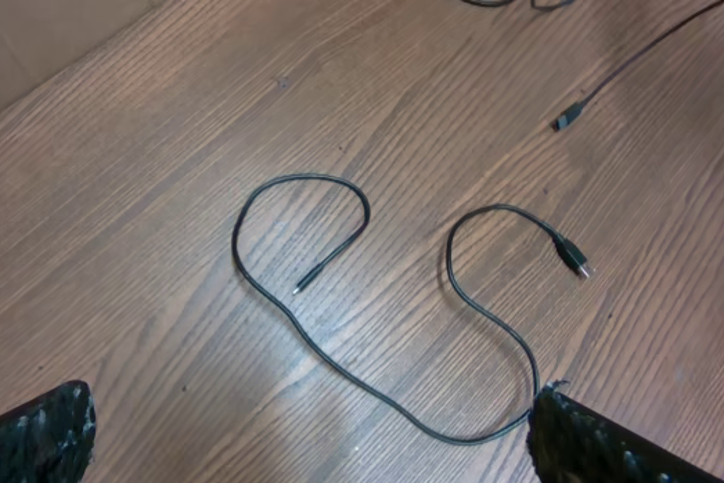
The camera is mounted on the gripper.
Operator: Still short of the small plug at (573,258) after the jaws advance 200 millimeters straight ahead? (yes/no)
Robot: yes
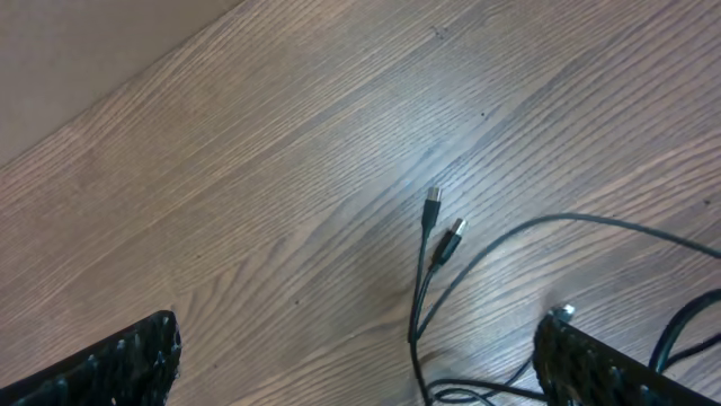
Operator: Still short of the small plug at (448,243) after the jaws advance 130 millimeters straight ahead? (yes/no)
Robot: yes
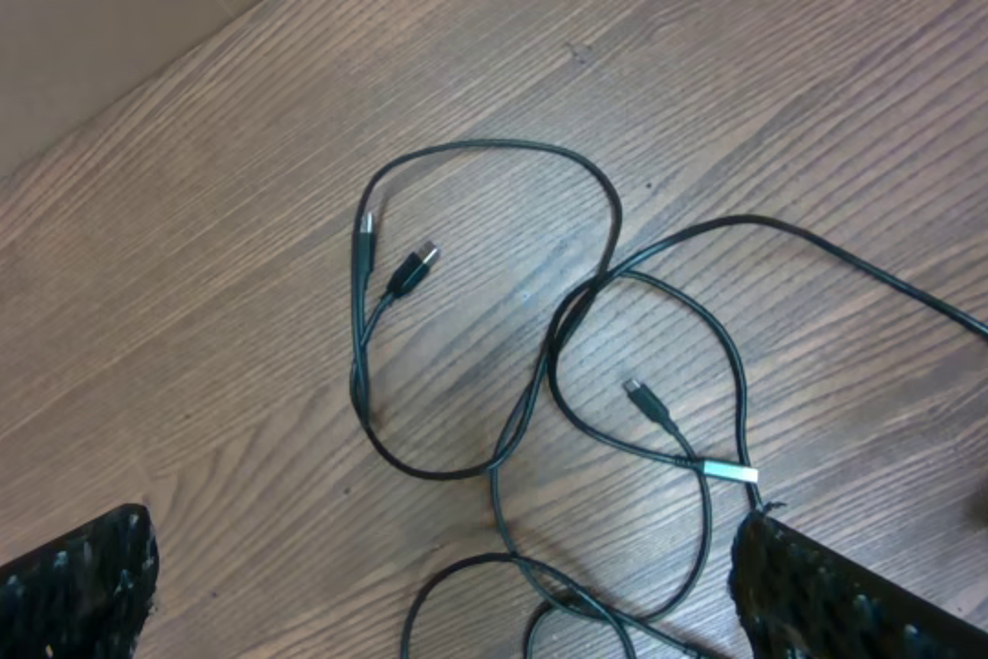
Operator: Still short of the small plug at (419,262) after the jaws advance 100 millimeters straight ahead? (yes/no)
Robot: yes
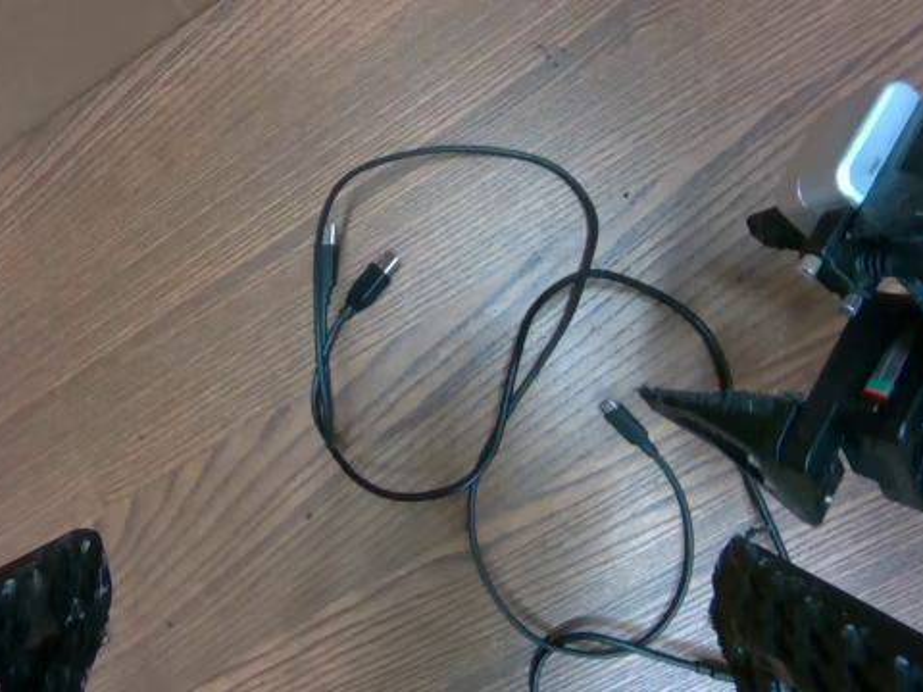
Operator: Still short of the small plug at (372,281) after the jaws advance 400 millimeters straight ahead? (yes/no)
Robot: no
